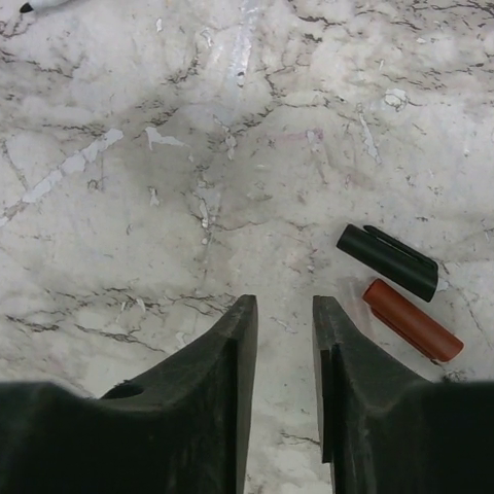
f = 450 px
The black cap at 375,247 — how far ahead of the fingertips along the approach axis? 29mm
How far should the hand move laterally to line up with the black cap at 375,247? Right: 33mm
